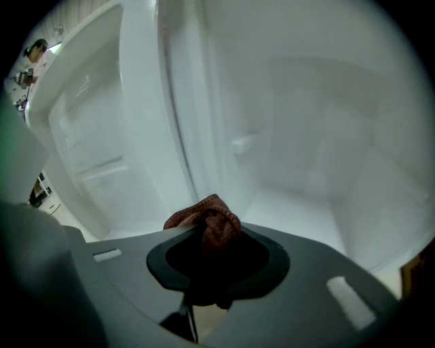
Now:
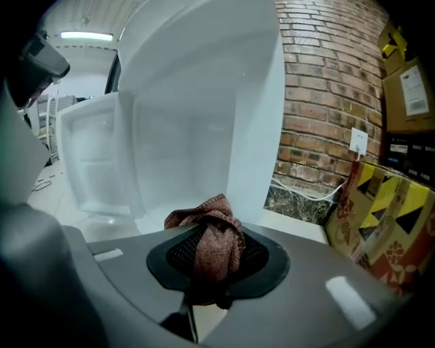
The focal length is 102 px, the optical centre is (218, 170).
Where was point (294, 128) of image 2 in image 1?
out of view
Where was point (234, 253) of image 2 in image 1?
on the gripper
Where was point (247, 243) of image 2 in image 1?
on the gripper
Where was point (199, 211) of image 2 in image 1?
on the gripper
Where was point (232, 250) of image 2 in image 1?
on the gripper
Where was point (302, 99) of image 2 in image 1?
out of view
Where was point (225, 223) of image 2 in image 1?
on the gripper
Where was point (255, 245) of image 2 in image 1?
on the gripper
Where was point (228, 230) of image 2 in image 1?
on the gripper
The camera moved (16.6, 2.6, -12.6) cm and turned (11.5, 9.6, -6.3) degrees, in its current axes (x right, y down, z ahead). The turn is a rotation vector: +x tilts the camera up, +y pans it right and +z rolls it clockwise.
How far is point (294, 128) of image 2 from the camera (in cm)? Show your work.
In image 1: out of view, so can't triangulate
Depth ≈ 32.4 cm
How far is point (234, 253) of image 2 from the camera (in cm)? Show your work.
In image 1: it moves with the camera, so can't triangulate
Depth ≈ 7.2 cm
